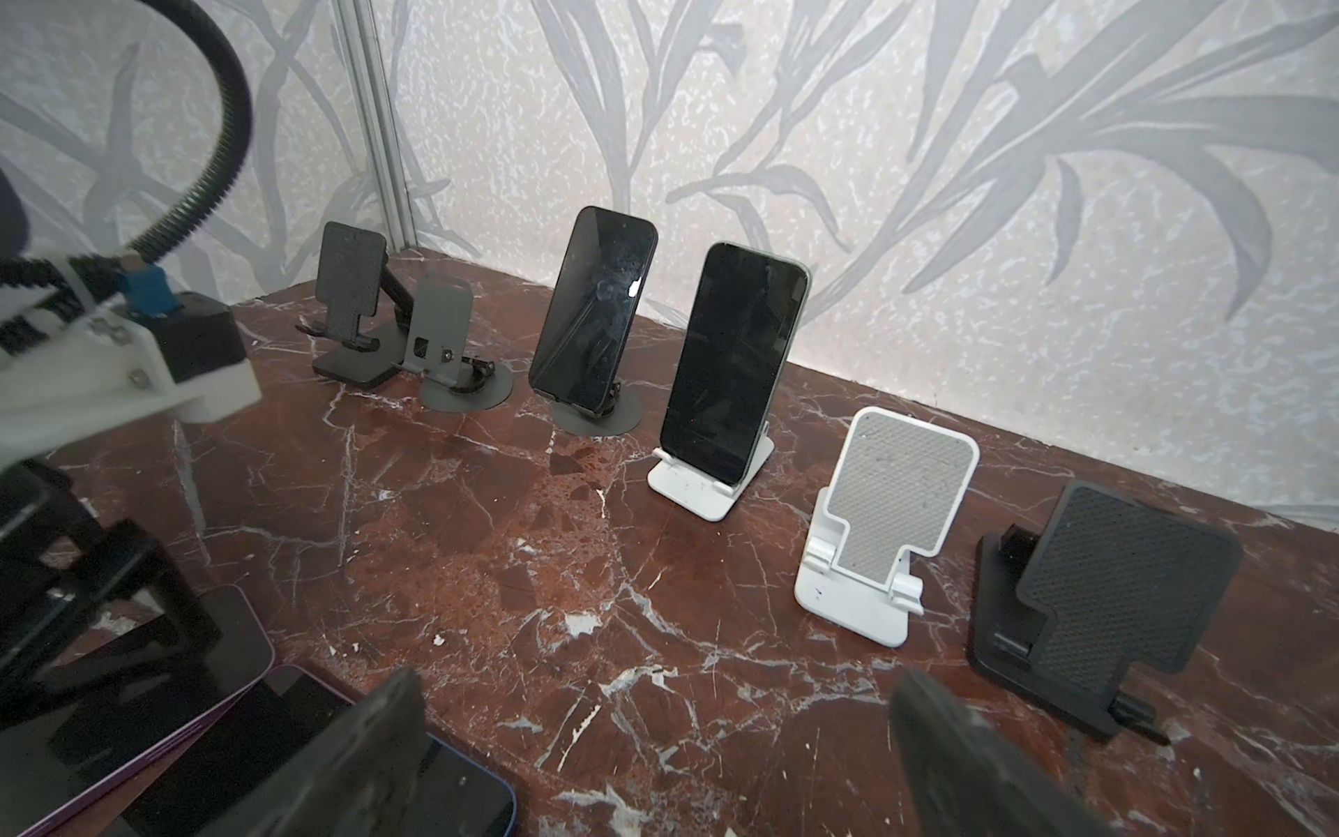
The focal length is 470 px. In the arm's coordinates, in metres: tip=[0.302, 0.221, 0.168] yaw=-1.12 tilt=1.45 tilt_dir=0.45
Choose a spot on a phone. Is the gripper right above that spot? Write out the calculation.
Phone: at (750, 286)
Going straight down, the gripper lands: below the picture
Offset right in the picture ≈ 0.059 m
Offset up in the picture ≈ 0.245 m
Picture right, in the arm's axes = (cos(yaw), sin(yaw)) = (cos(-1.12), sin(-1.12)) = (0.436, -0.900)
Picture up, in the arm's axes = (-sin(yaw), cos(yaw)) = (0.900, 0.436)
Move = offset right × picture right + offset up × picture up = 0.059 × (0.436, -0.900) + 0.245 × (0.900, 0.436) = (0.246, 0.054) m
Target = tip + move = (0.302, 0.221) + (0.246, 0.054) = (0.548, 0.275) m
Distance to move = √(0.246² + 0.054²) = 0.252 m
Lined up (within 0.02 m)? 0.252 ≥ 0.02, so no
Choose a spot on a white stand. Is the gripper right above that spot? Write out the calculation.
White stand: at (699, 492)
Going straight down, the gripper lands: below the picture
Offset right in the picture ≈ 0.039 m
Offset up in the picture ≈ 0.216 m
Picture right, in the arm's axes = (cos(yaw), sin(yaw)) = (cos(-1.12), sin(-1.12)) = (0.436, -0.900)
Picture up, in the arm's axes = (-sin(yaw), cos(yaw)) = (0.900, 0.436)
Move = offset right × picture right + offset up × picture up = 0.039 × (0.436, -0.900) + 0.216 × (0.900, 0.436) = (0.211, 0.059) m
Target = tip + move = (0.302, 0.221) + (0.211, 0.059) = (0.513, 0.280) m
Distance to move = √(0.211² + 0.059²) = 0.219 m
Lined up (within 0.02 m)? 0.219 ≥ 0.02, so no
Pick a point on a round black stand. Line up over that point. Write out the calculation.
Round black stand: at (625, 416)
Going straight down, the gripper lands: below the picture
Offset right in the picture ≈ -0.023 m
Offset up in the picture ≈ 0.311 m
Picture right, in the arm's axes = (cos(yaw), sin(yaw)) = (cos(-1.12), sin(-1.12)) = (0.436, -0.900)
Picture up, in the arm's axes = (-sin(yaw), cos(yaw)) = (0.900, 0.436)
Move = offset right × picture right + offset up × picture up = -0.023 × (0.436, -0.900) + 0.311 × (0.900, 0.436) = (0.270, 0.156) m
Target = tip + move = (0.302, 0.221) + (0.270, 0.156) = (0.572, 0.377) m
Distance to move = √(0.270² + 0.156²) = 0.312 m
Already lined up (within 0.02 m)? 0.312 ≥ 0.02, so no
